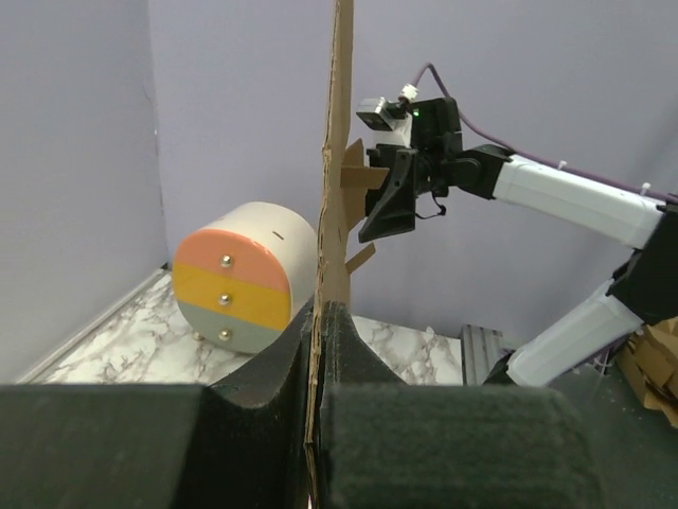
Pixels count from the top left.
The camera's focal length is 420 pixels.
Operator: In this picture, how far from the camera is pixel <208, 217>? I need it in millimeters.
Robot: 976mm
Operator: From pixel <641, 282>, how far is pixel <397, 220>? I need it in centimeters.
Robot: 28.2cm
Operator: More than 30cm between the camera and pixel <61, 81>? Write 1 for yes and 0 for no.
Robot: 1
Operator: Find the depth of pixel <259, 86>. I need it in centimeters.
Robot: 80.9cm
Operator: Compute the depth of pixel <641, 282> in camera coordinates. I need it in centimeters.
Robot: 46.1cm
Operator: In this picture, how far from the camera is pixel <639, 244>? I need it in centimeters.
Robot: 46.2cm
